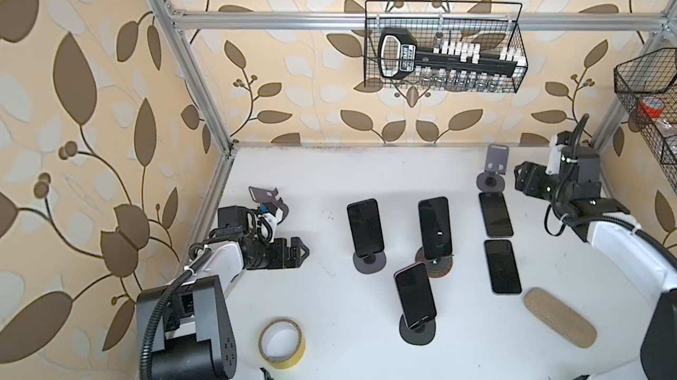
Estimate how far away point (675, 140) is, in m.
0.714
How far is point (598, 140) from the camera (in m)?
1.216
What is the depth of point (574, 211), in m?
0.647
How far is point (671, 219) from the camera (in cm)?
94.5
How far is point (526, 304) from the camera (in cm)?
88.4
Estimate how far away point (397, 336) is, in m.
0.862
